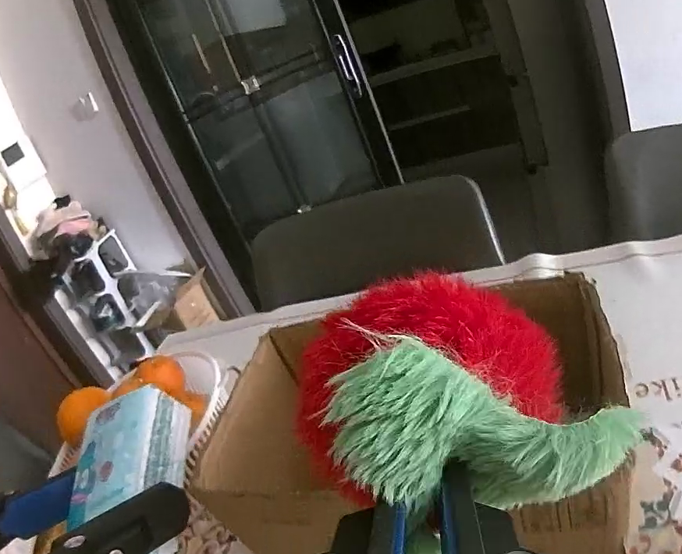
So how far away from us is the red fluffy toy @ [422, 379] in this picture?
10.5 centimeters

Estimate depth: the spot at pixel [370, 515].
9.4 centimeters

Depth estimate for the spot at pixel [538, 172], please.
155.1 centimeters

depth check: the spot at pixel [673, 342] vs the spot at pixel [147, 402], which is farther
the spot at pixel [673, 342]

Find the depth of the spot at pixel [499, 422].
10.6 centimeters

Which one is farther, camera-wise: the spot at pixel [51, 202] or the spot at pixel [480, 163]?
the spot at pixel [480, 163]

